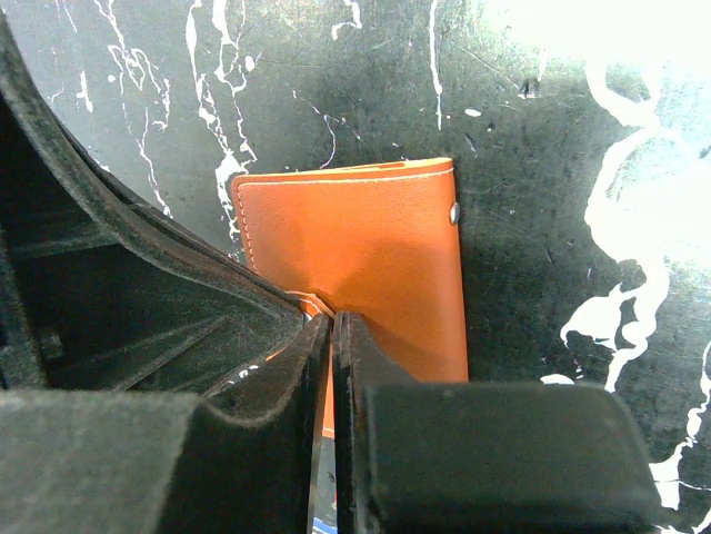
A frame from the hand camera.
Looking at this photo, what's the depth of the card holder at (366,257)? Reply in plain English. From the lens, the card holder at (366,257) is about 13.9 centimetres away.
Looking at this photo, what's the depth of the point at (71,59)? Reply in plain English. From the lens, the point at (71,59) is about 18.6 centimetres away.
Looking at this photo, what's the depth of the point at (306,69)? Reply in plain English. From the lens, the point at (306,69) is about 14.3 centimetres away.
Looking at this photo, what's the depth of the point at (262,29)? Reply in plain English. From the lens, the point at (262,29) is about 14.4 centimetres away.
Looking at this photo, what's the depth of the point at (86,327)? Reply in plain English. From the lens, the point at (86,327) is about 9.5 centimetres away.
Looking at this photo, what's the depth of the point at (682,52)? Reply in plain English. From the lens, the point at (682,52) is about 10.1 centimetres away.
